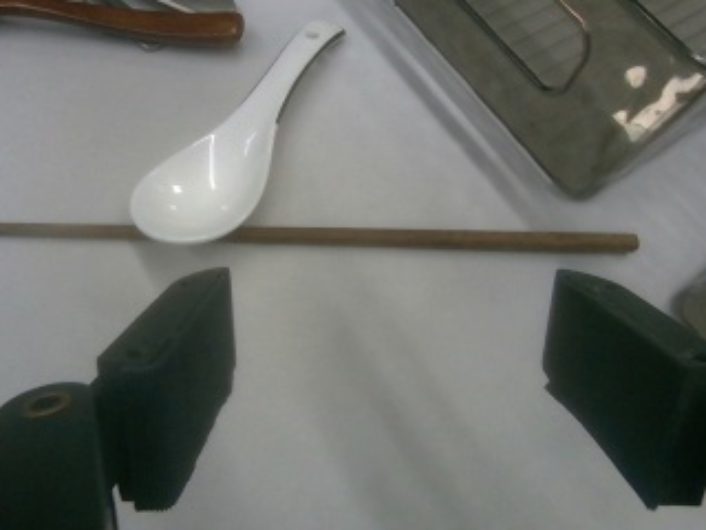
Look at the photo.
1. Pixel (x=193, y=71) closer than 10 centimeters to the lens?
No
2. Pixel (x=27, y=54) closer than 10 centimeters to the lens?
No
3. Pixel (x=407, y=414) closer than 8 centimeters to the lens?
No
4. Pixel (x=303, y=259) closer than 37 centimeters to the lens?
Yes
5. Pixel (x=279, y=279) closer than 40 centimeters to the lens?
Yes
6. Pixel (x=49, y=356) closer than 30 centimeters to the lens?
Yes
